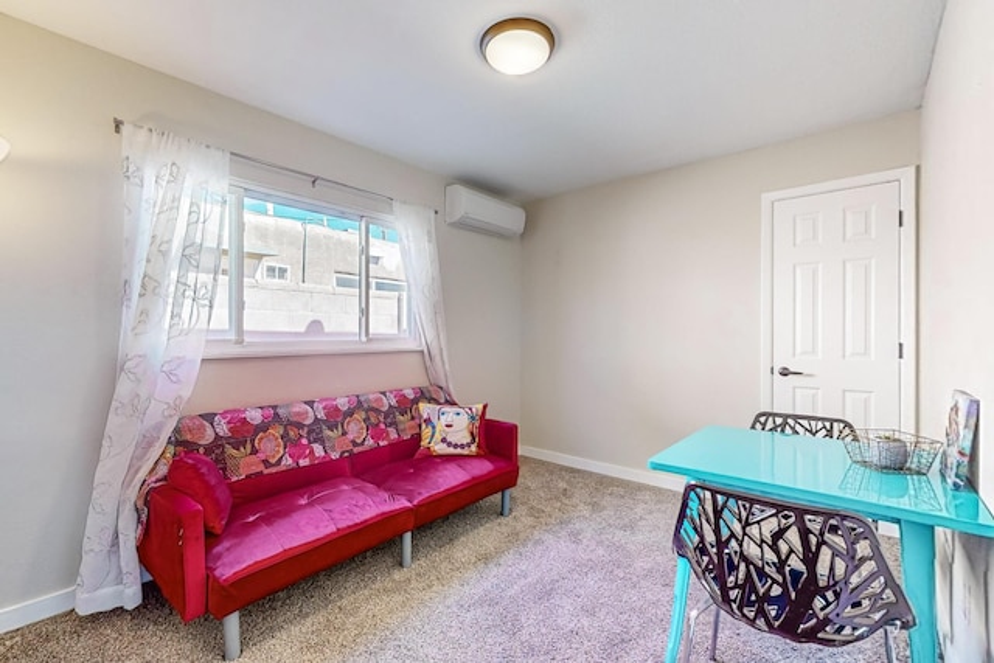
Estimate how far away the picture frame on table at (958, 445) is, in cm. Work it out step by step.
Edges: (962, 390), (957, 489)
Actual span ≈ 29.8 cm
Span in the image = √((962 - 957)² + (489 - 390)²) = 99 px
Focal length ≈ 440 px
Depth = focal length × actual span / span in the image = 440 × 29.8 / 99 = 132.4 cm
